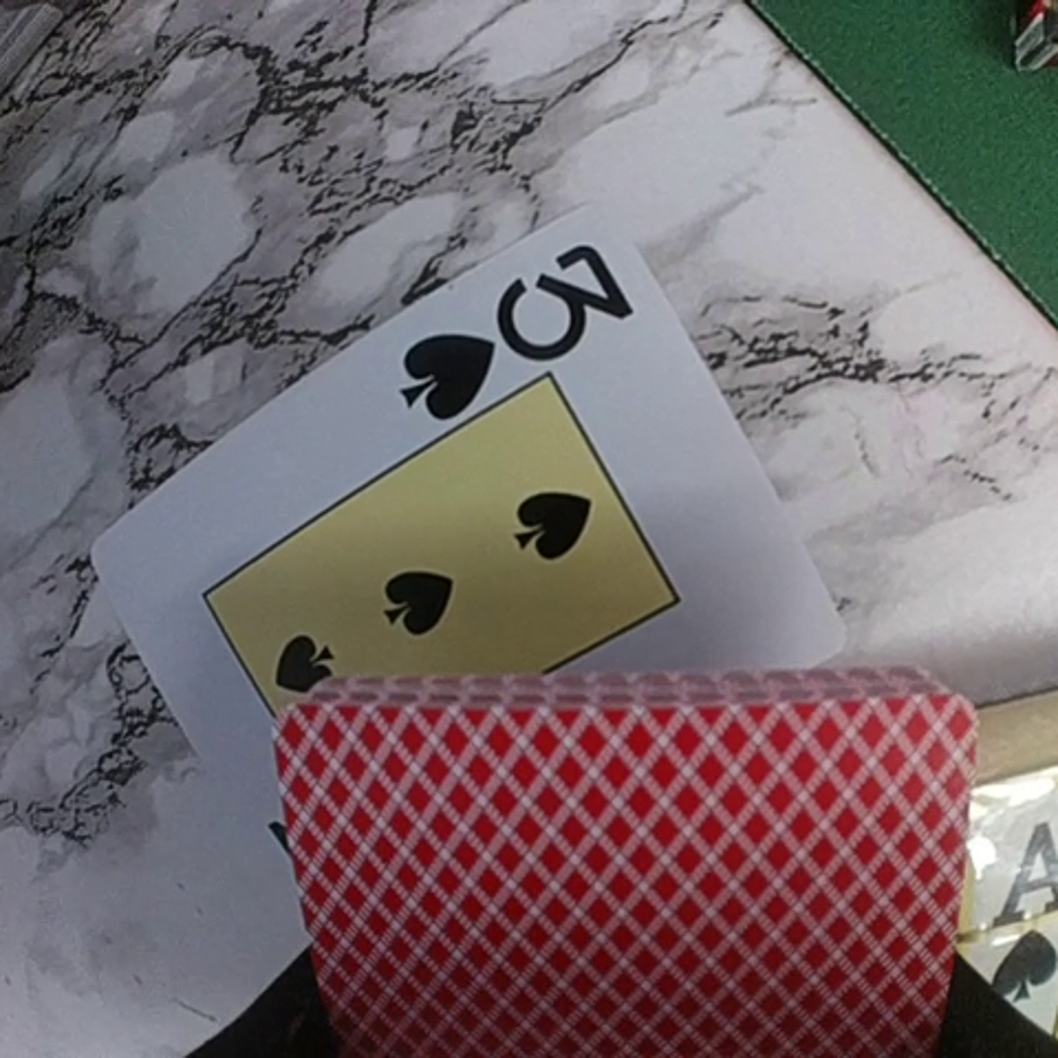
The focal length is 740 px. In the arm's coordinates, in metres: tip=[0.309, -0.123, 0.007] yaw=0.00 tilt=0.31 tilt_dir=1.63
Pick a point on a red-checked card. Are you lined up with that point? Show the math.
Red-checked card: at (554, 865)
Spot straight below the gripper: (627, 923)
Offset right in the picture ≈ -0.005 m
Offset up in the picture ≈ 0.030 m
Picture right, in the arm's axes = (cos(yaw), sin(yaw)) = (cos(0.00), sin(0.00)) = (1.000, 0.000)
Picture up, in the arm's axes = (-sin(yaw), cos(yaw)) = (0.000, 1.000)
Move = offset right × picture right + offset up × picture up = -0.005 × (1.000, 0.000) + 0.030 × (0.000, 1.000) = (-0.005, 0.030) m
New position = tip + move = (0.309, -0.123) + (-0.005, 0.030) = (0.304, -0.093) m
Length of the move = √((-0.005)² + 0.030²) = 0.030 m
Lined up (within 0.02 m)? 0.030 ≥ 0.02, so no
